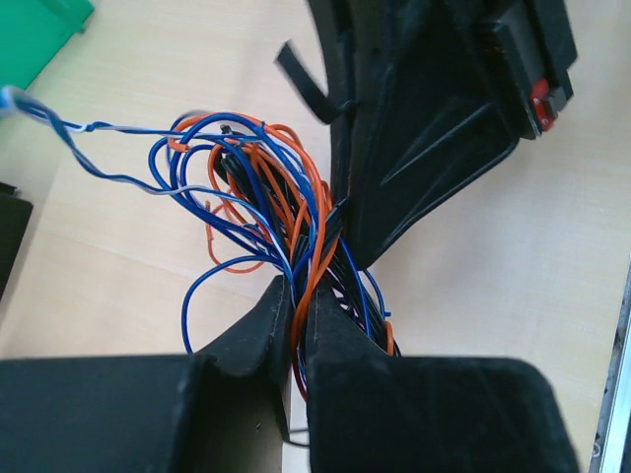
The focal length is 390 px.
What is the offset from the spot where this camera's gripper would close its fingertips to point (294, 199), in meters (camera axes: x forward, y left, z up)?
(0.002, 0.004, 0.033)

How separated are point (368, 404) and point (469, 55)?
123mm

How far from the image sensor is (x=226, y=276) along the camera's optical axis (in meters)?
0.284

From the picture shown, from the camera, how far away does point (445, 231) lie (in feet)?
0.851

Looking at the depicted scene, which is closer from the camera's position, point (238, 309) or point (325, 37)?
point (325, 37)

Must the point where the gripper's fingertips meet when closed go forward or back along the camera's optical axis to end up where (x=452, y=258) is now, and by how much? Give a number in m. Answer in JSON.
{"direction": "forward", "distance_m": 0.106}

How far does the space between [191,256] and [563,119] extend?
28.0 centimetres

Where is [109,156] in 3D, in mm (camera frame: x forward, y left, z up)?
(324, 176, 72)

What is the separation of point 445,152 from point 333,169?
0.042 meters

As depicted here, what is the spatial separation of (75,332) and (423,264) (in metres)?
0.269

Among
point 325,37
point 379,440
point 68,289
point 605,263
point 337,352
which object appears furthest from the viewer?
point 68,289

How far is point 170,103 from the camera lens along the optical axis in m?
0.322

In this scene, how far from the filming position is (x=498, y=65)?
0.396 feet

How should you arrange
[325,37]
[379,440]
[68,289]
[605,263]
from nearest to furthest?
1. [379,440]
2. [325,37]
3. [605,263]
4. [68,289]

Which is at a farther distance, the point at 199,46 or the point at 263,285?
the point at 199,46

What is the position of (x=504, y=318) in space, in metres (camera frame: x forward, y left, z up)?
(0.242, -0.117, -0.049)

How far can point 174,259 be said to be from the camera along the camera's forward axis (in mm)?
294

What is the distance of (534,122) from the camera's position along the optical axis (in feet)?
0.434

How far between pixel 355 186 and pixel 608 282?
0.195 metres

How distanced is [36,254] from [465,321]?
34.0cm

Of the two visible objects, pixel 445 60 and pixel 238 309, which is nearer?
pixel 445 60

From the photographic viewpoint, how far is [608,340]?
9.00 inches

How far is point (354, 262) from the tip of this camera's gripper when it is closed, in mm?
22

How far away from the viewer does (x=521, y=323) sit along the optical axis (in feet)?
0.786

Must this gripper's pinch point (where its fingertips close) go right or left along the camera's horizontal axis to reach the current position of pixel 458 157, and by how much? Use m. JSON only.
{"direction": "right", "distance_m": 0.057}

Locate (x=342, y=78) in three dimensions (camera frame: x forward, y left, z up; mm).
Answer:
(135, -9, 58)

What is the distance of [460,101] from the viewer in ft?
0.436
